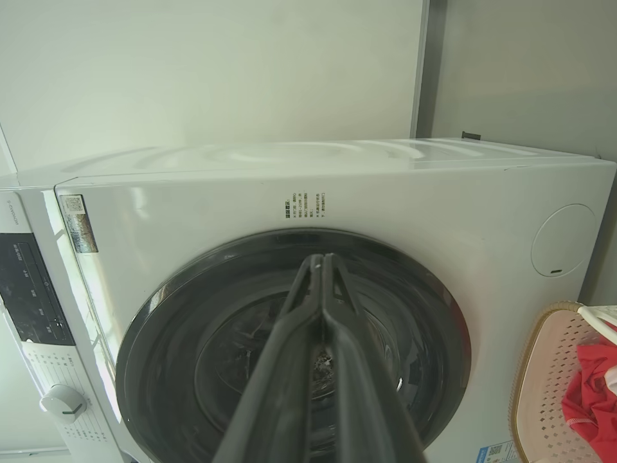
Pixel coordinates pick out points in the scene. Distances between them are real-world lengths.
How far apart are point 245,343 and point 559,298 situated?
484mm

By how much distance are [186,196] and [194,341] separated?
0.644ft

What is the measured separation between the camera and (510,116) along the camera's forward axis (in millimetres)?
642

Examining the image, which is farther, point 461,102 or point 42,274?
point 461,102

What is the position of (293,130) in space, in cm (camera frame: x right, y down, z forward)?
(-4.1, -28.2, 92.6)

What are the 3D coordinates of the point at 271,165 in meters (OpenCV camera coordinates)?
(-0.048, -0.086, 0.432)

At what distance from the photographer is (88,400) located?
475mm

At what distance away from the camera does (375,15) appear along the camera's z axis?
857 millimetres

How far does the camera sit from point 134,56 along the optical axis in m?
0.842

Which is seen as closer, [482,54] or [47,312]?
[47,312]

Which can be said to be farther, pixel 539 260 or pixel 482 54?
pixel 482 54

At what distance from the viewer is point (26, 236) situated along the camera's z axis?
40.5 centimetres

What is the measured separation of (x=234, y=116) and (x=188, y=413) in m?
0.730

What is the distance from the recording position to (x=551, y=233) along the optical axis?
0.411 m

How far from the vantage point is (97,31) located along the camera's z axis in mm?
818

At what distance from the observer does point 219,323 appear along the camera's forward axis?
0.436 m

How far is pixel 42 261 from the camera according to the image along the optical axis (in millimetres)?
412

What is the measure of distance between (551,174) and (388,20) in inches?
26.83

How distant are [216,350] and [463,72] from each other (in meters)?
0.867

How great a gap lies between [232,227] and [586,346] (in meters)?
0.486

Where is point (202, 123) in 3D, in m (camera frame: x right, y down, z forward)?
(-0.282, -0.290, 0.905)
